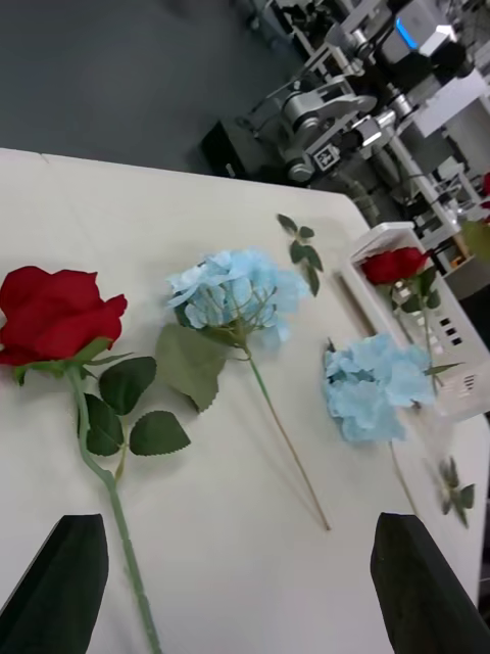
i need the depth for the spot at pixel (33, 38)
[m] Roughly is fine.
1.75m
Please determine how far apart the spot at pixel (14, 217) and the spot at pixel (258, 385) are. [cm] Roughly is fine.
29cm
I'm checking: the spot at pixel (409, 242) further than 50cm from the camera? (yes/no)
yes
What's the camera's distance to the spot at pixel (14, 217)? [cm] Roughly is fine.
33cm
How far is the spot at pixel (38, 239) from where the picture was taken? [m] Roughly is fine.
0.34m
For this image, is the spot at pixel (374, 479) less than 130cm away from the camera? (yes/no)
yes
